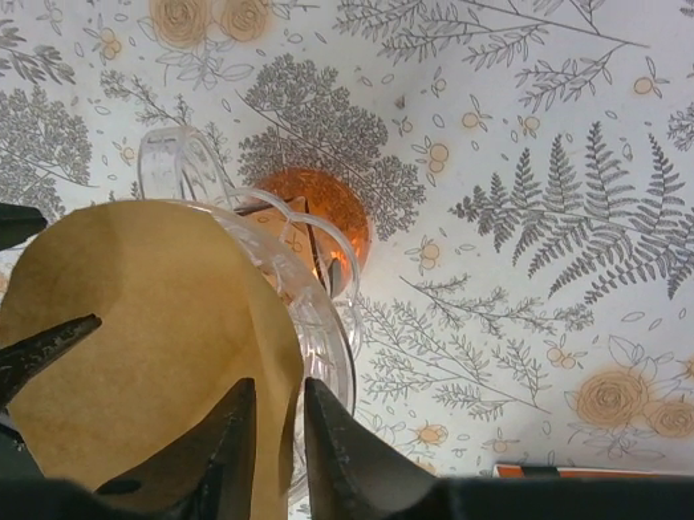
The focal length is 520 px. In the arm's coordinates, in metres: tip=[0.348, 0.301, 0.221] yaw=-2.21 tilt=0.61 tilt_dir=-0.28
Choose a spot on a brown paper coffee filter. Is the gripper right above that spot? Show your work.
Brown paper coffee filter: pixel (195, 321)
Spot straight below the gripper: (276, 391)
Offset right in the image ≈ -0.040 m
Offset up in the image ≈ 0.008 m
Image right, in the arm's axes = (cos(yaw), sin(yaw)) = (cos(-2.21), sin(-2.21)) = (-0.597, -0.803)
Image up, in the arm's axes = (-sin(yaw), cos(yaw)) = (0.803, -0.597)
Move = offset right × image right + offset up × image up = -0.040 × (-0.597, -0.803) + 0.008 × (0.803, -0.597) = (0.030, 0.027) m
New position = tip + move = (0.348, 0.301) + (0.030, 0.027) = (0.378, 0.328) m
Length of the move = √(0.030² + 0.027²) = 0.040 m
Lined up (within 0.02 m)? 0.040 ≥ 0.02, so no
